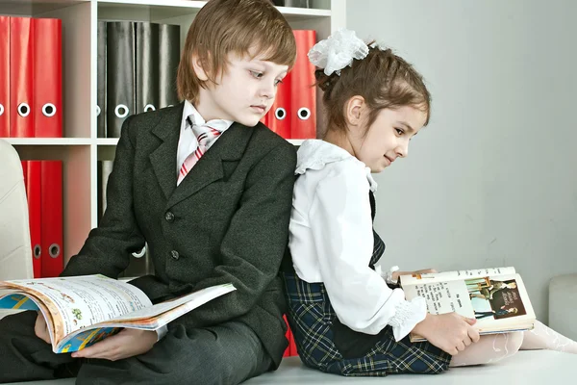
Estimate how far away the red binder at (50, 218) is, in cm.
314.2
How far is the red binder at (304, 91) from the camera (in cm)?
329.1
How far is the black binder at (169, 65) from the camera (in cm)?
319.8
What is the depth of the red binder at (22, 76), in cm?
306.4
